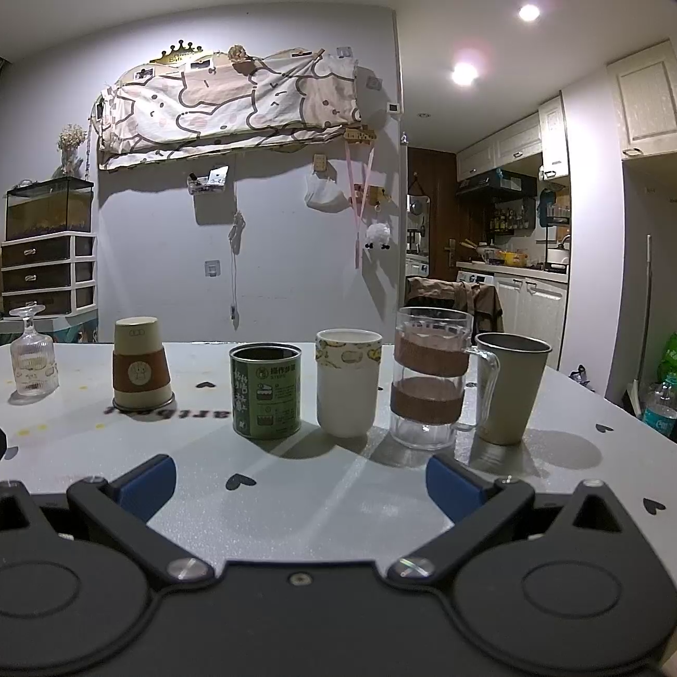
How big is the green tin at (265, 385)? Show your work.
True size ≈ 9.9 cm
Edge pixels: (265, 343), (265, 439)
Size in the image = 439 - 343 = 96 px
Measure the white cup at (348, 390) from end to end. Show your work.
True size ≈ 10.5 cm
Edge pixels: (348, 329), (348, 437)
Size in the image = 437 - 329 = 108 px
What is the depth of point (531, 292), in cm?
201.1
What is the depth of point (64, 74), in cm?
103.6
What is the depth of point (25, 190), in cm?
101.4
